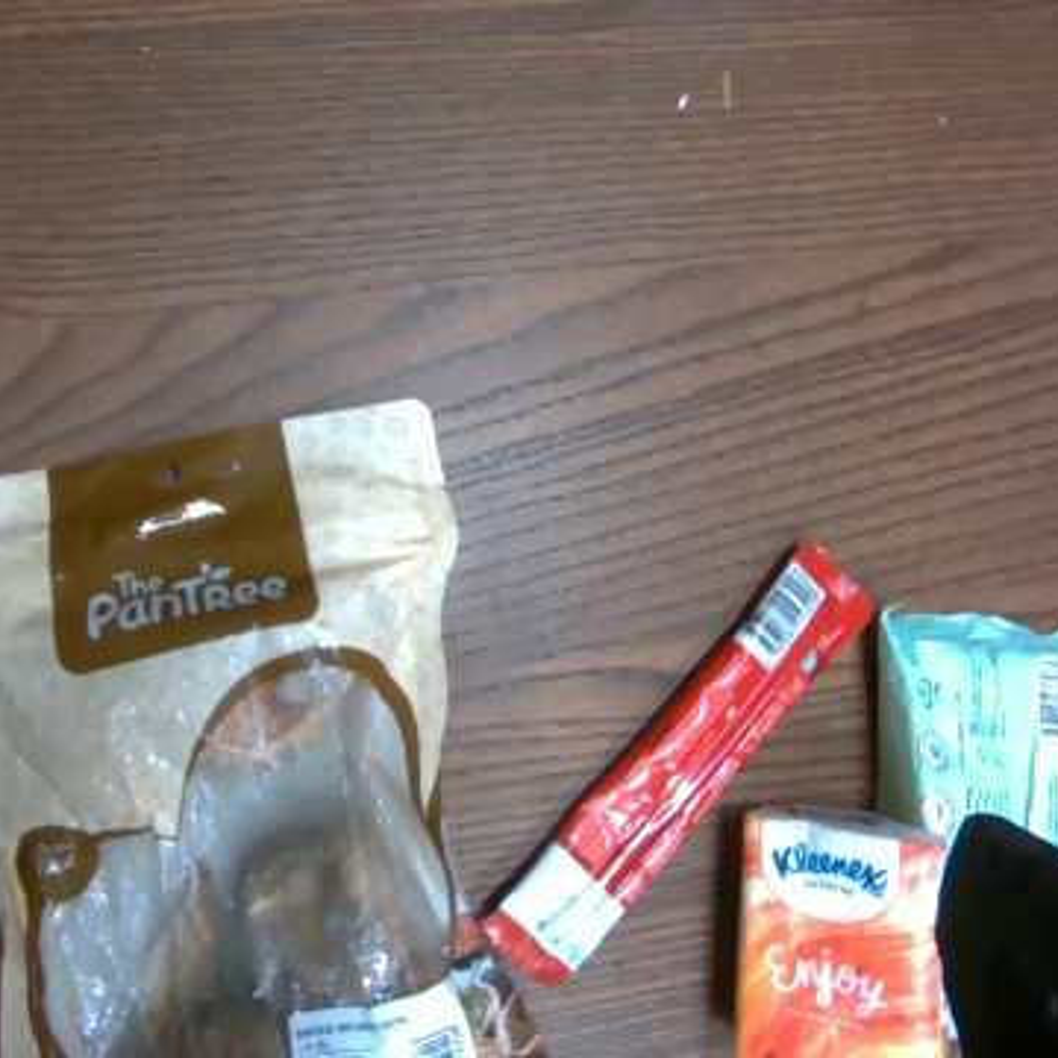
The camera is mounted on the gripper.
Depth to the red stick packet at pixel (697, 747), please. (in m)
around 0.291 meters
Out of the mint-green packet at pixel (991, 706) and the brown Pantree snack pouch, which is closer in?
the brown Pantree snack pouch
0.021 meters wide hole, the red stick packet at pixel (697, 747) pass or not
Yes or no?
no
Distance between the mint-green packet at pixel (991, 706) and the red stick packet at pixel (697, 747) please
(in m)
around 0.094 meters
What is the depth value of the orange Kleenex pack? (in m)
around 0.265 meters
